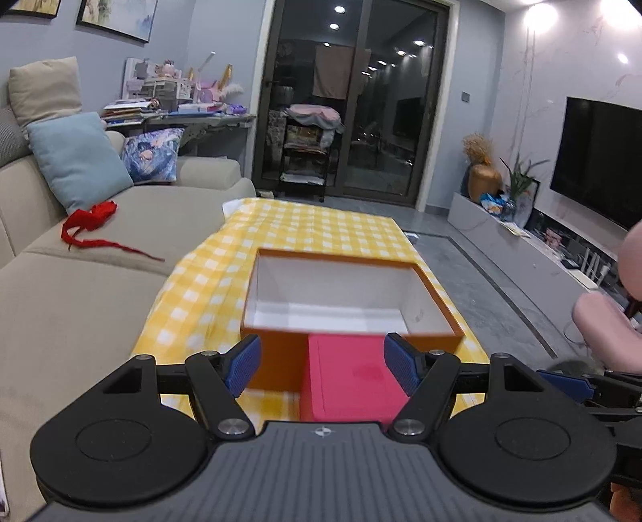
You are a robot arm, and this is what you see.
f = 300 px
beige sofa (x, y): x=80, y=281
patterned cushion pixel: x=153, y=155
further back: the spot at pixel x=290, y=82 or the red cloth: The spot at pixel x=290, y=82
